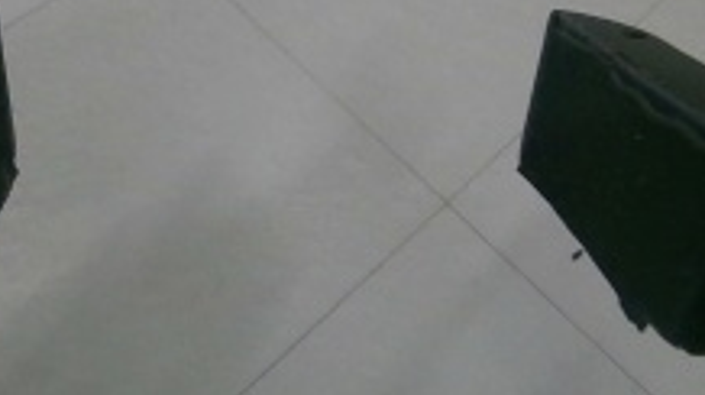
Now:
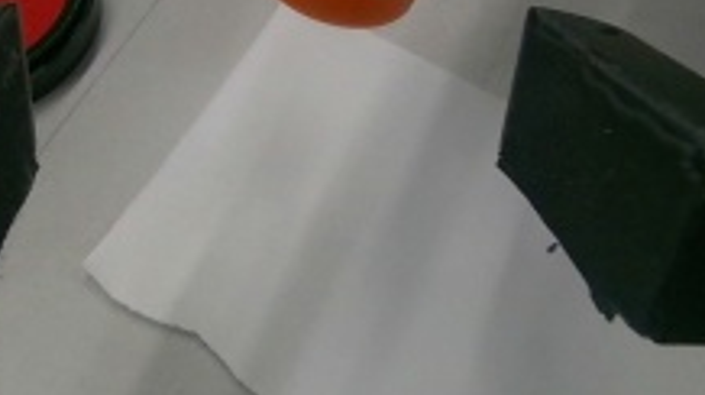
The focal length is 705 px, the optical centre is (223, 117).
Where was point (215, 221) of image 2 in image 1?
out of view
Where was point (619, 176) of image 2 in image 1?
on the gripper
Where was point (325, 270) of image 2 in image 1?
out of view
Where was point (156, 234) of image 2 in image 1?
out of view
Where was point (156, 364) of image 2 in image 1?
out of view
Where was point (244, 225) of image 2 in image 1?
out of view
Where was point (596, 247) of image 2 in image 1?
on the gripper
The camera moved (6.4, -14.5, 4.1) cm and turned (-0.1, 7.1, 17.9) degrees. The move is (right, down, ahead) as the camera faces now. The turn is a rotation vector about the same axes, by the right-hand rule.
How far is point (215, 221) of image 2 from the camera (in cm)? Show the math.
In image 1: out of view, so can't triangulate
Depth: about 17.1 cm
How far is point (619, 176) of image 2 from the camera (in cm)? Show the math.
In image 1: it moves with the camera, so can't triangulate
Depth: about 7.8 cm
